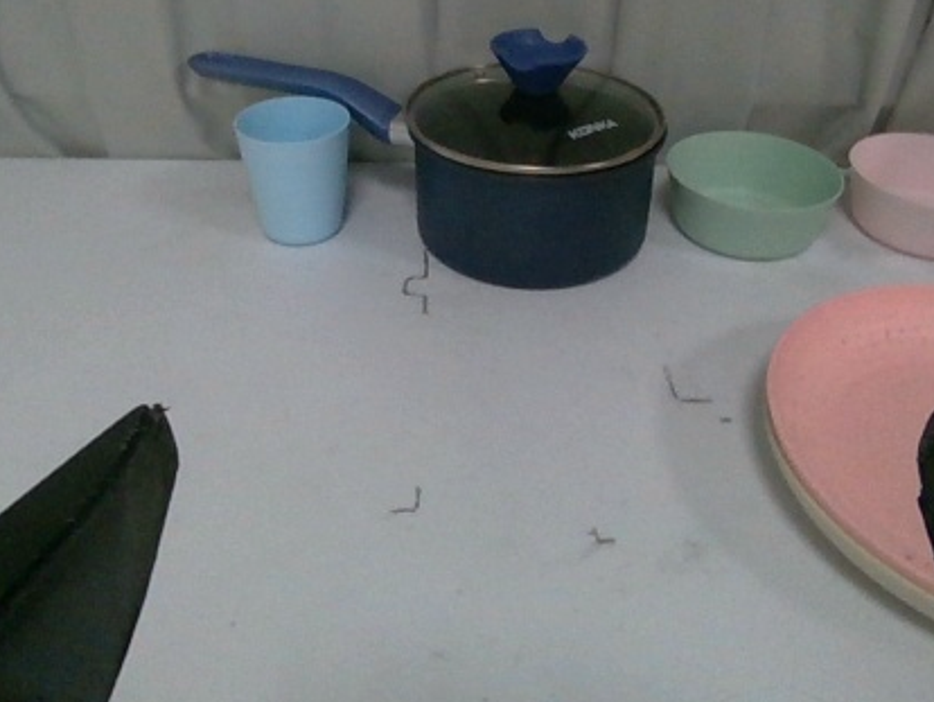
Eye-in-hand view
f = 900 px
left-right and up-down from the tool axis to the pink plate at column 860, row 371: Right: 21.6 cm, then down: 24.1 cm
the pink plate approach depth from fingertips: 30.2 cm
